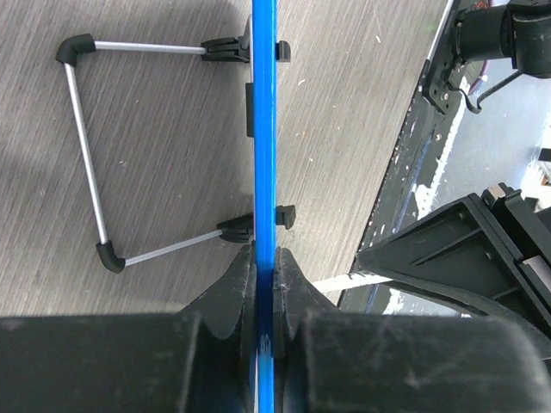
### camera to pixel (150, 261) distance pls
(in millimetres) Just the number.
291

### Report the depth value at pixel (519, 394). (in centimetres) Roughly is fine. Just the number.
3

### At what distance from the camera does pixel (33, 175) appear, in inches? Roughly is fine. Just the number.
9

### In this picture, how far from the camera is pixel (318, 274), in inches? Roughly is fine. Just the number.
17

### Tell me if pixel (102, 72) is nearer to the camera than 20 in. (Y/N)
Y

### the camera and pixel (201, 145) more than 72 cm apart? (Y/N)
N

